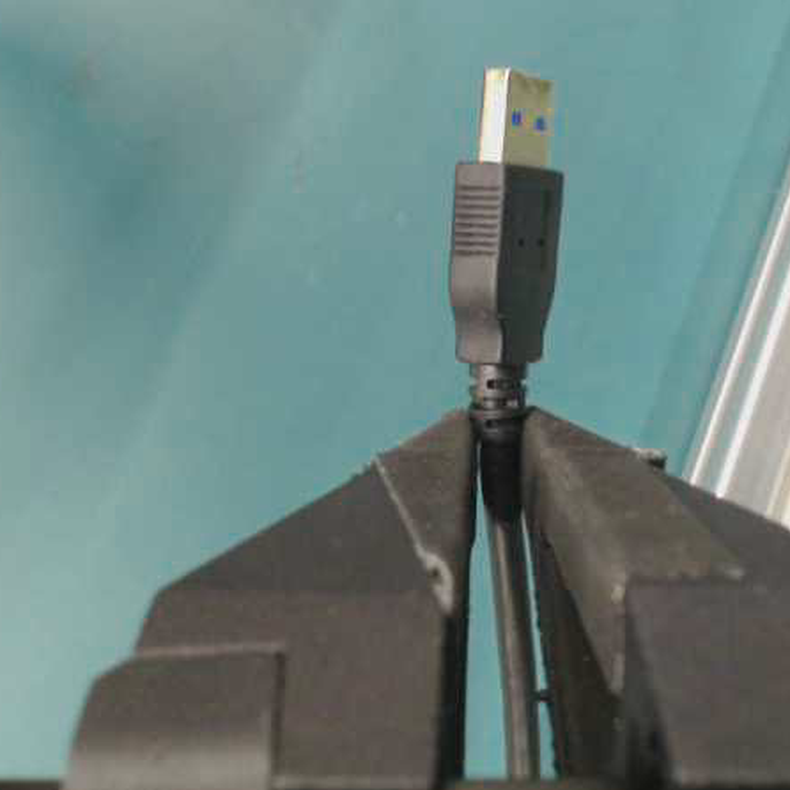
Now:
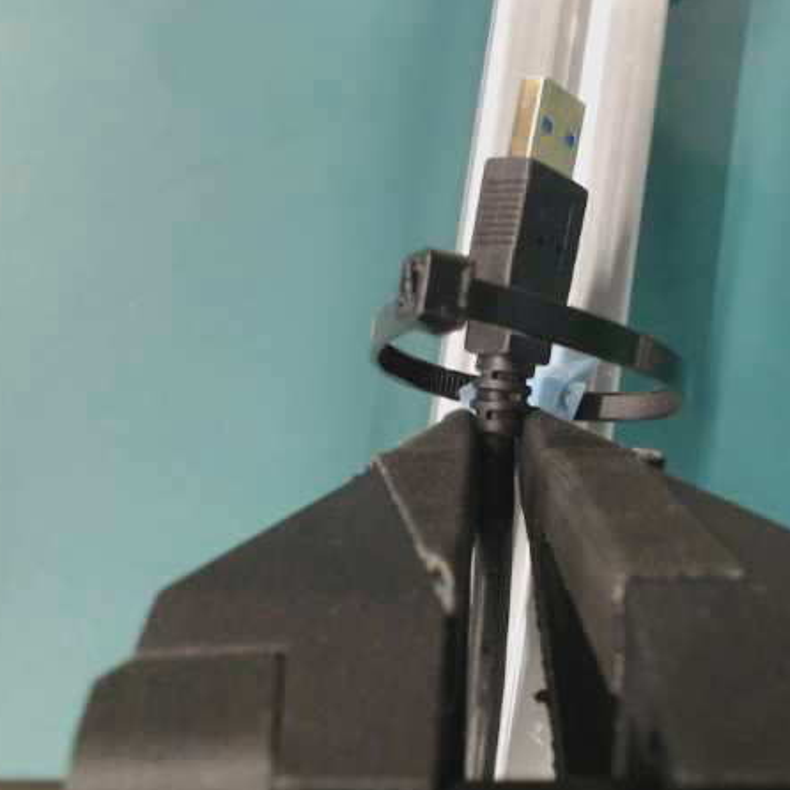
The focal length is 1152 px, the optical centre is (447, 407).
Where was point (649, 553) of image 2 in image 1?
on the gripper
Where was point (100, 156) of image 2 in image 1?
[542, 9]
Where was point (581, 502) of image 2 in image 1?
on the gripper
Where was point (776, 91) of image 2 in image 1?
out of view
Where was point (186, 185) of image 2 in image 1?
[605, 48]
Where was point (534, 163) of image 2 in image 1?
moved
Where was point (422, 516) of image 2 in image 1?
on the gripper
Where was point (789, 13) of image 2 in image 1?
out of view
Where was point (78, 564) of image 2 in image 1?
hidden
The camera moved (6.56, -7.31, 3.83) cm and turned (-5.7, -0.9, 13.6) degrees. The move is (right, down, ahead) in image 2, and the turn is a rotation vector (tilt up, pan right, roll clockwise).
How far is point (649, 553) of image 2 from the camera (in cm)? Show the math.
In image 1: it moves with the camera, so can't triangulate
Depth: about 9.0 cm
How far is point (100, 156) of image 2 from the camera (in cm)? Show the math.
In image 1: (542, 9)
Lens distortion: small
With the camera's turn undone = (542, 9) rotated by (5.7, 0.9, -13.6) degrees = (450, -138)
Shift in x = 450 - 100 = 350 px
Pixels from centre = 450 - 447 = 3 px
Depth = (focal length * move right - pixels from centre * move ahead) / shift = (1152 * 6.56 - 3 * 3.83) / 350 = (7557.12 - 11.49) / 350 = 7545.63 / 350 = 21.6 cm
